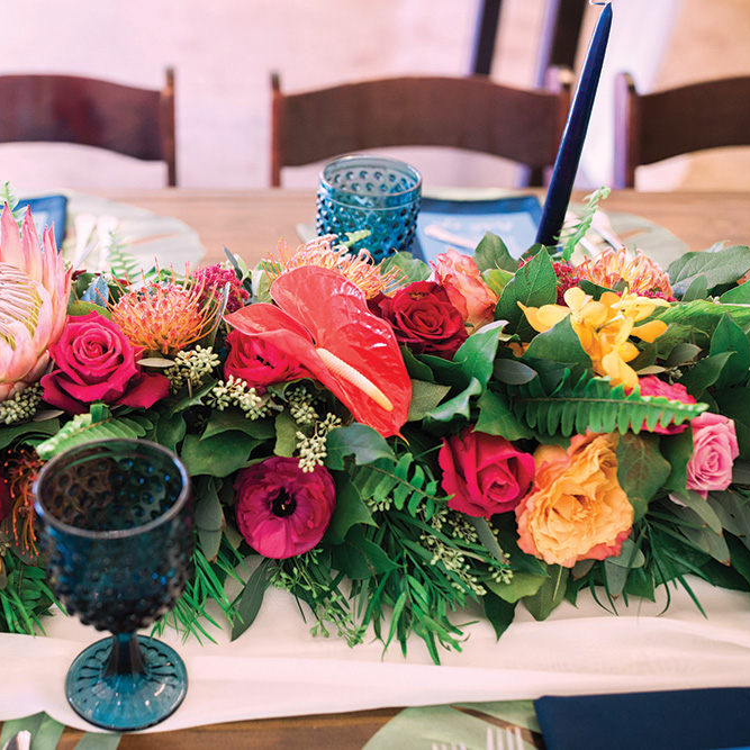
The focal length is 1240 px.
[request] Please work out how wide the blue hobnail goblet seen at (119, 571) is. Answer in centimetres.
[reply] 8.1cm
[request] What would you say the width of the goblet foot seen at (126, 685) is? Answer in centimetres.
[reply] I'd estimate 7.7cm.
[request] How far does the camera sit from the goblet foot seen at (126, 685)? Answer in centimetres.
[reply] 78.7cm, roughly.
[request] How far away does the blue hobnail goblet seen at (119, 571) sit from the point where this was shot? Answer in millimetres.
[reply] The depth is 675mm.
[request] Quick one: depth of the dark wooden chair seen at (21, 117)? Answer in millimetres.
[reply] Approximately 1652mm.
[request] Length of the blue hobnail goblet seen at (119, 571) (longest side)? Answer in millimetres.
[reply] I'd say 167mm.
